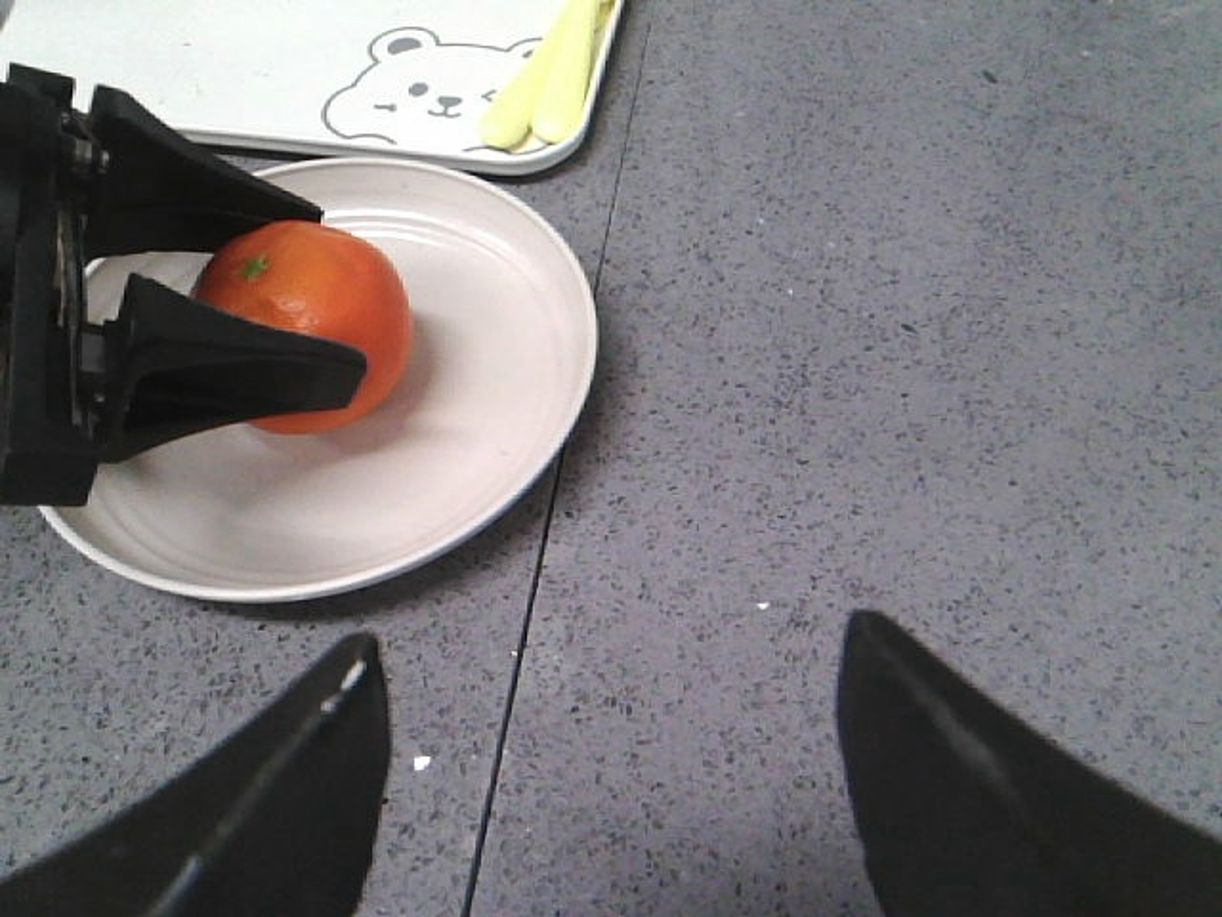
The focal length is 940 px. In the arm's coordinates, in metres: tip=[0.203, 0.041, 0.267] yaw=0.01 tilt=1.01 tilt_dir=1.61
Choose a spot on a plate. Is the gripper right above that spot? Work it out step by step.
Plate: at (231, 514)
Spot straight below the gripper: below the image
Error right in the image ≈ -0.141 m
Error up in the image ≈ 0.127 m
Image right, in the arm's axes = (cos(yaw), sin(yaw)) = (cos(0.01), sin(0.01)) = (1.000, 0.010)
Image up, in the arm's axes = (-sin(yaw), cos(yaw)) = (-0.010, 1.000)
Move = error right * image right + error up * image up = -0.141 * (1.000, 0.010) + 0.127 * (-0.010, 1.000) = (-0.142, 0.126) m
New position = tip + move = (0.203, 0.041) + (-0.142, 0.126) = (0.061, 0.167) m
Distance to move = sqrt((-0.142)^2 + 0.126^2) = 0.190 m
Lined up (within 0.02 m)? 0.190 >= 0.02, so no
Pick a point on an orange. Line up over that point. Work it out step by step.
Orange: at (294, 276)
Spot straight below the gripper: below the image
Error right in the image ≈ -0.102 m
Error up in the image ≈ 0.167 m
Image right, in the arm's axes = (cos(yaw), sin(yaw)) = (cos(0.01), sin(0.01)) = (1.000, 0.010)
Image up, in the arm's axes = (-sin(yaw), cos(yaw)) = (-0.010, 1.000)
Move = error right * image right + error up * image up = -0.102 * (1.000, 0.010) + 0.167 * (-0.010, 1.000) = (-0.104, 0.166) m
New position = tip + move = (0.203, 0.041) + (-0.104, 0.166) = (0.099, 0.207) m
Distance to move = sqrt((-0.104)^2 + 0.166^2) = 0.196 m
Lined up before the move (within 0.02 m)? 0.196 >= 0.02, so no
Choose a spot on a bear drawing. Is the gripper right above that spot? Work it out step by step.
Bear drawing: at (422, 96)
Spot straight below the gripper: below the image
Error right in the image ≈ -0.099 m
Error up in the image ≈ 0.359 m
Image right, in the arm's axes = (cos(yaw), sin(yaw)) = (cos(0.01), sin(0.01)) = (1.000, 0.010)
Image up, in the arm's axes = (-sin(yaw), cos(yaw)) = (-0.010, 1.000)
Move = error right * image right + error up * image up = -0.099 * (1.000, 0.010) + 0.359 * (-0.010, 1.000) = (-0.103, 0.358) m
New position = tip + move = (0.203, 0.041) + (-0.103, 0.358) = (0.100, 0.399) m
Distance to move = sqrt((-0.103)^2 + 0.358^2) = 0.373 m
Lined up (within 0.02 m)? 0.373 >= 0.02, so no
